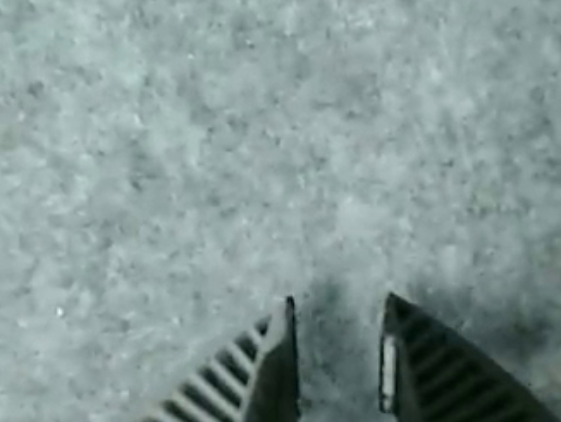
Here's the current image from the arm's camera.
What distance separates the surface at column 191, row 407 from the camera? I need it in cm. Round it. 10 cm
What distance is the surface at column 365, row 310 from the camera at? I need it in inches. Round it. 6 in
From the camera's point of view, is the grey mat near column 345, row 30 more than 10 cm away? yep
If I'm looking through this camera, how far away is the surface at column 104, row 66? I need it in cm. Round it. 14 cm
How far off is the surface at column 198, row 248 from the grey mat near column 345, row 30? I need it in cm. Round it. 5 cm
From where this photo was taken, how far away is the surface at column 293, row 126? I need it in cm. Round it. 14 cm
